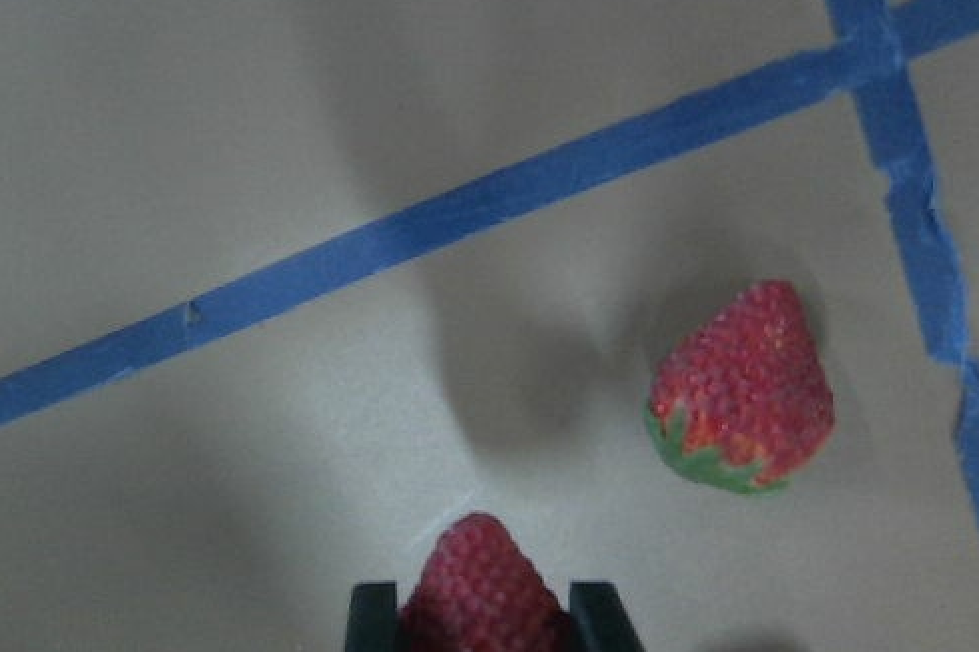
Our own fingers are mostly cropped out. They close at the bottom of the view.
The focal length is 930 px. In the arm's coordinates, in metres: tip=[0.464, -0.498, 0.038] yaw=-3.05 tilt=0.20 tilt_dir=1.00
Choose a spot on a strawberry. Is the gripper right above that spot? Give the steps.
Strawberry: pixel (740, 413)
Where the gripper would land: (484, 641)
Error right in the image: about 0.043 m
Error up in the image: about 0.038 m
Image right, in the arm's axes = (cos(yaw), sin(yaw)) = (cos(-3.05), sin(-3.05)) = (-0.996, -0.091)
Image up, in the arm's axes = (-sin(yaw), cos(yaw)) = (0.091, -0.996)
Move = error right * image right + error up * image up = 0.043 * (-0.996, -0.091) + 0.038 * (0.091, -0.996) = (-0.039, -0.042) m
Target = tip + move = (0.464, -0.498) + (-0.039, -0.042) = (0.425, -0.540) m
Distance to move = sqrt((-0.039)^2 + (-0.042)^2) = 0.057 m
Lined up (within 0.02 m)? 0.057 >= 0.02, so no
